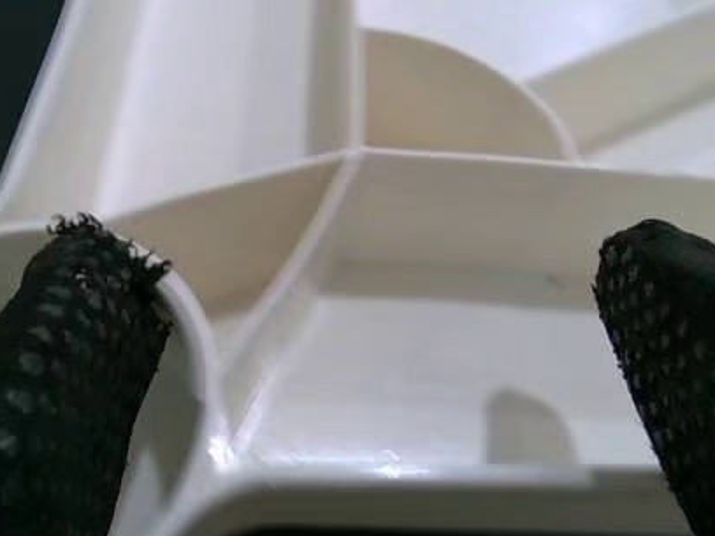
<question>Estimate the camera's range to the spot at pixel (255, 7).</question>
<answer>Around 0.183 m</answer>
<question>distance from camera to the spot at pixel (670, 410)?</question>
<answer>Around 0.084 m</answer>
<question>Measure the spot at pixel (303, 412) to the spot at pixel (548, 166), straight line.</question>
<answer>Around 0.064 m</answer>
<question>how far the spot at pixel (476, 347) from the spot at pixel (678, 357)</question>
<answer>Around 0.056 m</answer>
